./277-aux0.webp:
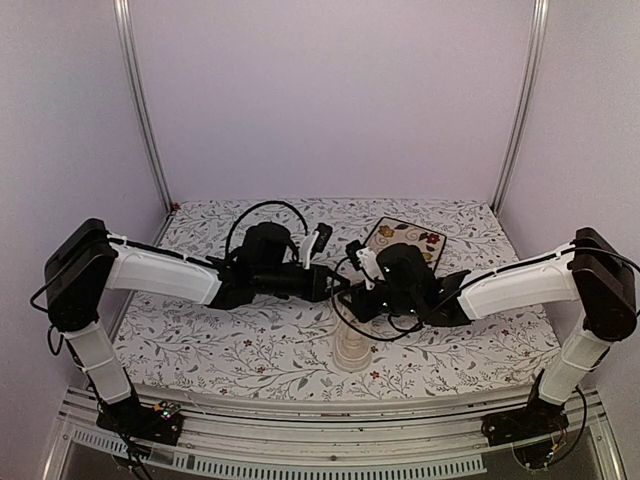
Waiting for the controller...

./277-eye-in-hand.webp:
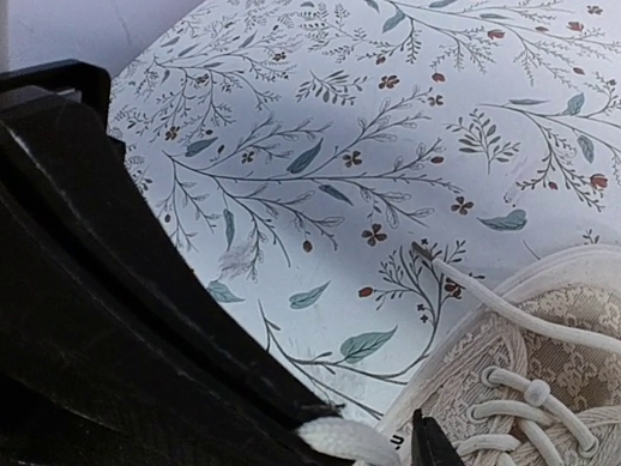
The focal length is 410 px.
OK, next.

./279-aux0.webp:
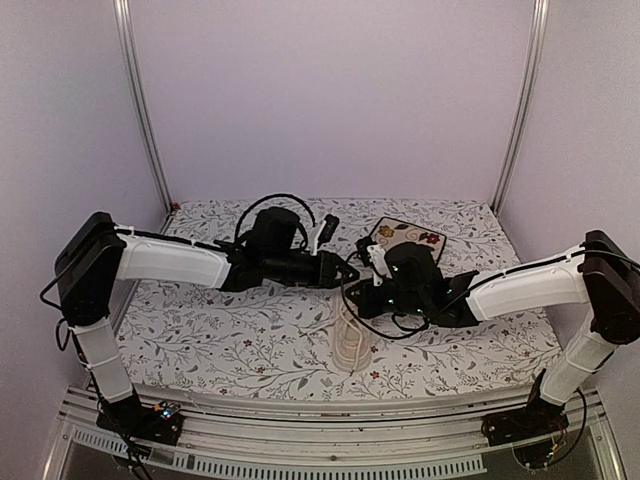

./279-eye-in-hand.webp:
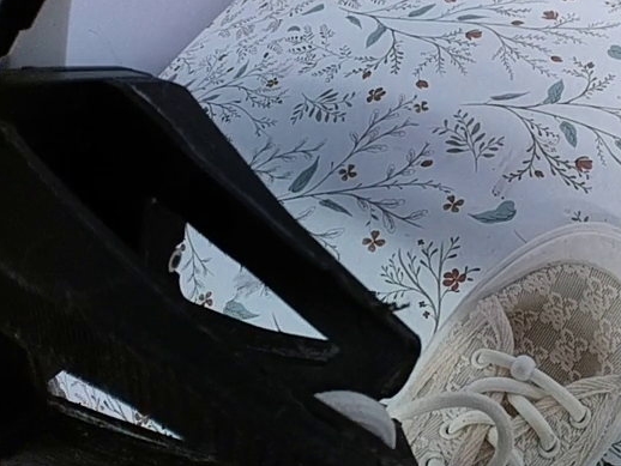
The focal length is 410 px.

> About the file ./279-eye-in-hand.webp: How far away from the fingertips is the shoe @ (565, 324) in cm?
10.3 cm
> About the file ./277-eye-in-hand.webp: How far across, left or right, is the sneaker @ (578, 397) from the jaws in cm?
right: 8.6 cm
